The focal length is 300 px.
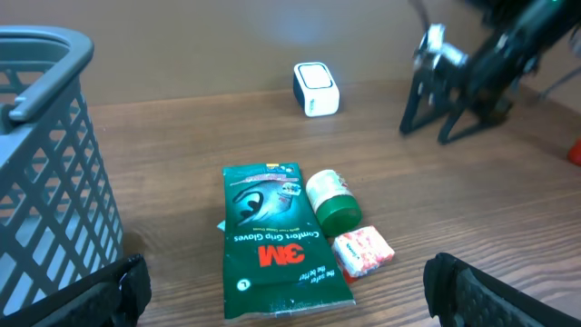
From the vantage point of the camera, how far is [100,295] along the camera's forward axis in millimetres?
73

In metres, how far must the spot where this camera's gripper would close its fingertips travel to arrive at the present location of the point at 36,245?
0.20

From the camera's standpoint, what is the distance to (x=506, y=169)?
602 mm

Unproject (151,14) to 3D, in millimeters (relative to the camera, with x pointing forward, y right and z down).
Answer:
(610, -294, -315)

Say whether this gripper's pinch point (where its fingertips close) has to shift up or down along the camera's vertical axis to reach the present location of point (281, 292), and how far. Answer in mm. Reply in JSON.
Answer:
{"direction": "down", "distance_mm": 106}

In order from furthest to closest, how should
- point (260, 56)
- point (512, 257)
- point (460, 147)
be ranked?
point (260, 56) → point (460, 147) → point (512, 257)

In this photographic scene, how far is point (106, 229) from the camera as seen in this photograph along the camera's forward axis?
1.092ft

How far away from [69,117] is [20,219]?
0.10 meters

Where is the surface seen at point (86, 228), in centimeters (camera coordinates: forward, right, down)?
(27.6, -19.4, 6.0)

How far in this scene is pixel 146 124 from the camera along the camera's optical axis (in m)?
0.65

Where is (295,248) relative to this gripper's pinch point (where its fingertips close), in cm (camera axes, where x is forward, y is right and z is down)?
(27.9, 0.6, 7.3)

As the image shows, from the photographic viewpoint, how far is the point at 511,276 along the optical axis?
0.42m

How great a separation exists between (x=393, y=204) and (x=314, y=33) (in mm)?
474

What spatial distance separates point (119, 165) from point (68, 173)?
33.1 centimetres

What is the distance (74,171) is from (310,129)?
0.48m

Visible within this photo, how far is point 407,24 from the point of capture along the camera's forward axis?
2.605 feet

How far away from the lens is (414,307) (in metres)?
0.38

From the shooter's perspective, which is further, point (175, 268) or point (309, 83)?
point (309, 83)

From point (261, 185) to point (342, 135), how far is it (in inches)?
10.40

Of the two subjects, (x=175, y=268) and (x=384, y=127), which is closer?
(x=175, y=268)

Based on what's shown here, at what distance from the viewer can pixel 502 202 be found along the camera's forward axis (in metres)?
0.53

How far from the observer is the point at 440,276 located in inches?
3.57

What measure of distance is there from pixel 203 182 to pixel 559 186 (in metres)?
0.68

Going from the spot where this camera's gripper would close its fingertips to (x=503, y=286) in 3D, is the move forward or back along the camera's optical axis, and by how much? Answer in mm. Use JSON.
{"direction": "back", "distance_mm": 26}

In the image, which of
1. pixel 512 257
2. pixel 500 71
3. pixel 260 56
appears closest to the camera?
pixel 500 71

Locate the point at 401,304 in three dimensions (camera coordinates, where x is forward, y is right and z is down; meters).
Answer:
(0.379, 0.142, 0.181)

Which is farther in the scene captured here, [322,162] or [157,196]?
[322,162]
